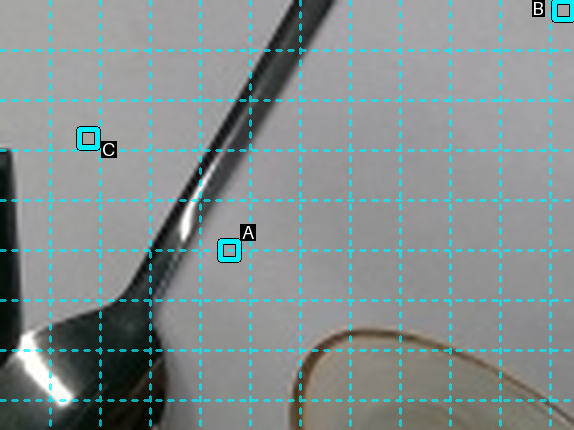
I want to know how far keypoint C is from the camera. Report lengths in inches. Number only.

6.8

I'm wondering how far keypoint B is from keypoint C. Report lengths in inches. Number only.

4.0

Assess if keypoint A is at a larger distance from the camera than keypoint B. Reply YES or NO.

NO.

